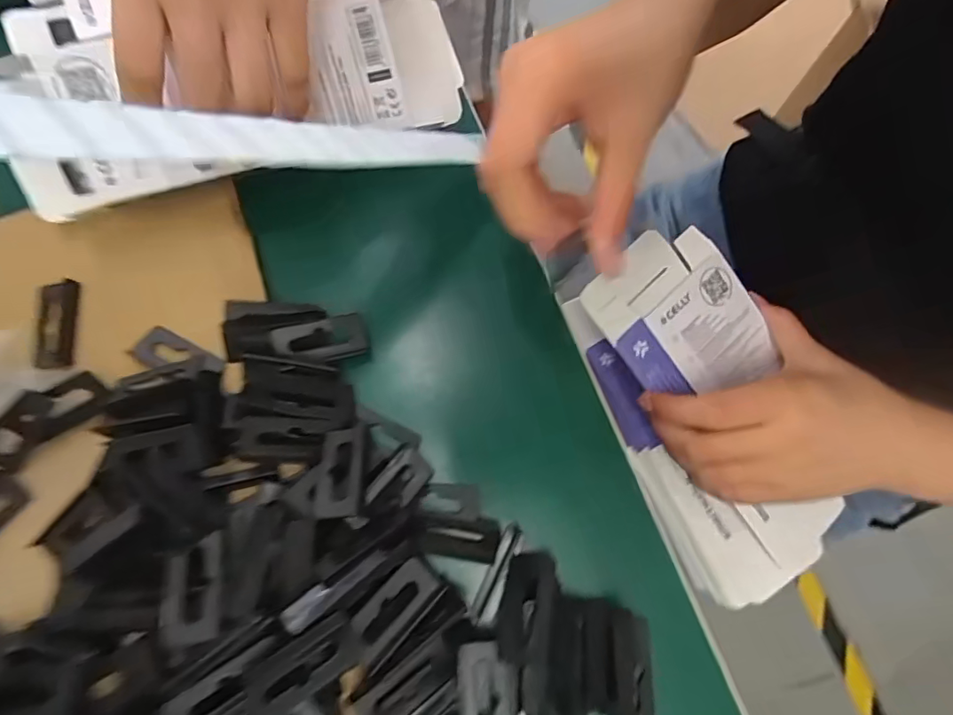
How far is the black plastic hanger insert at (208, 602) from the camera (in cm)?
22.8
